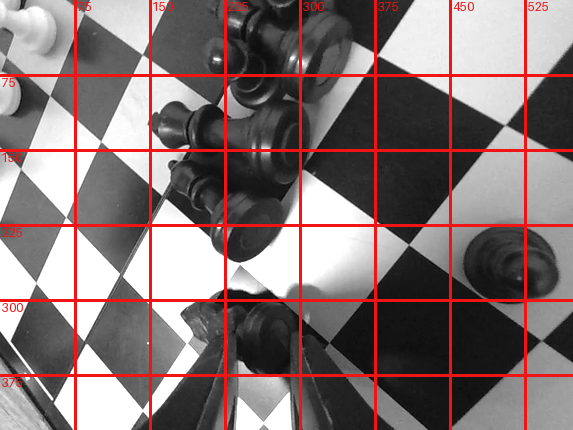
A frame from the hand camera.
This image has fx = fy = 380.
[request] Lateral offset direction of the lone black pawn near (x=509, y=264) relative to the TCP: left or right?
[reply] right
